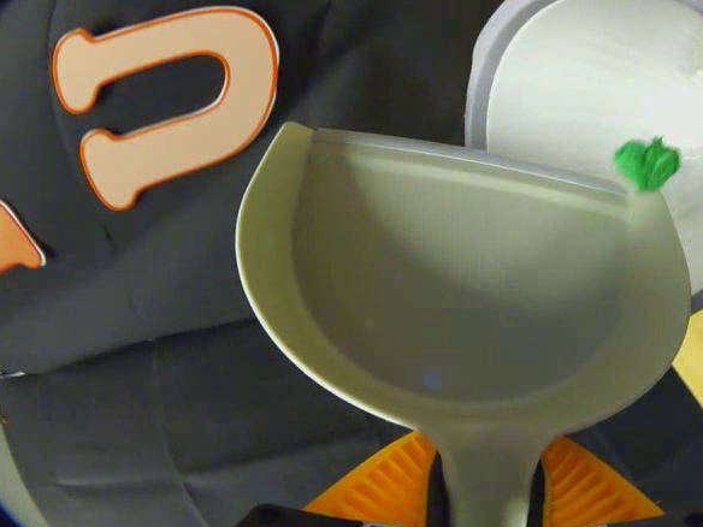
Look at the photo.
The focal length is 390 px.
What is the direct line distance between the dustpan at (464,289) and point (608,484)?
4.0in
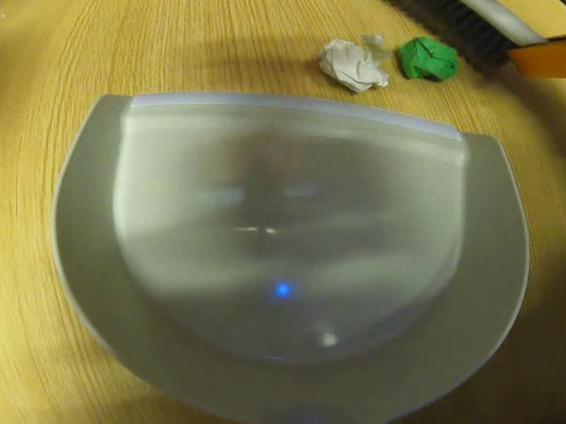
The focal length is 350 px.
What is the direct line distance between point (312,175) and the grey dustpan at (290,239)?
1.6in
